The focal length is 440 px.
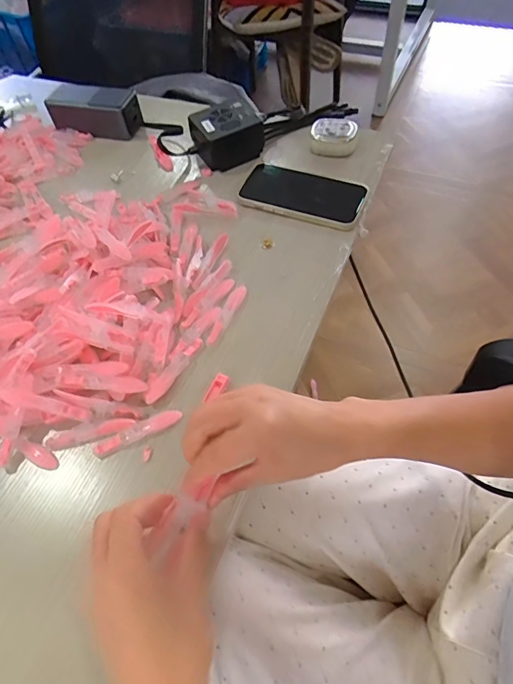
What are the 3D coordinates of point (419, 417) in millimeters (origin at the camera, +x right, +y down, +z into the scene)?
(122, 56, 338)

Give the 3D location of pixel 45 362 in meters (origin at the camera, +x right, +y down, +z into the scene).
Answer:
(-0.195, 0.019, 0.397)

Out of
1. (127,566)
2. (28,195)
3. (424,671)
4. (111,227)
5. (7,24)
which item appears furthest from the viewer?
(7,24)

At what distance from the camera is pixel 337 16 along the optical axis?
57.03 inches

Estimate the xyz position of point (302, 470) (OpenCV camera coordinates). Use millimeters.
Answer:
(31, 88, 306)

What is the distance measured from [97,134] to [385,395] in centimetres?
98.4

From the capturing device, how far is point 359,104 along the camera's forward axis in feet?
6.08

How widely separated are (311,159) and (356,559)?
45.9cm

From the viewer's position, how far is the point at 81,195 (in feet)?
1.78

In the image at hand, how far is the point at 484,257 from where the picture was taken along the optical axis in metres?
1.41

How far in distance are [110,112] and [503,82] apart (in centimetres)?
234.4

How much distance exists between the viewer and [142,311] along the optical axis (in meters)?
0.40

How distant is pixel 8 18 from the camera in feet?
5.59

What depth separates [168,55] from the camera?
1.62 metres

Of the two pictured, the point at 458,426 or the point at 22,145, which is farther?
the point at 22,145

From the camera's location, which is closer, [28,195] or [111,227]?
[111,227]

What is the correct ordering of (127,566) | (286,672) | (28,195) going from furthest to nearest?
(28,195), (286,672), (127,566)

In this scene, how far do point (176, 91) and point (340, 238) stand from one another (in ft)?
1.79

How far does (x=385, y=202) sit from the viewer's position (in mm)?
1554

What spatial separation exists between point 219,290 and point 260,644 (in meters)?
0.31

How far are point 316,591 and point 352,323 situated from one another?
0.92 meters

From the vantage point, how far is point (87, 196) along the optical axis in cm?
54.4

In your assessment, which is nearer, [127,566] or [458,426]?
[127,566]
